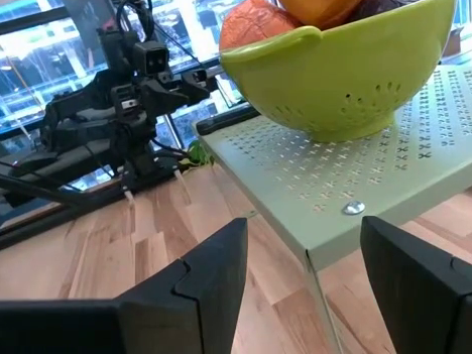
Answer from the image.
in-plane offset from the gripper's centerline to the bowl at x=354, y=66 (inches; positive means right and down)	[+1.0, -1.9]
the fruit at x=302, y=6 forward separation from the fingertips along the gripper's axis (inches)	3.8
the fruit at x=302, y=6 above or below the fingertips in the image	above
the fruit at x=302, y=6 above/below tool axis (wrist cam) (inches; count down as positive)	-3.1
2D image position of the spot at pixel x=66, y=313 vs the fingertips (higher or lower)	lower
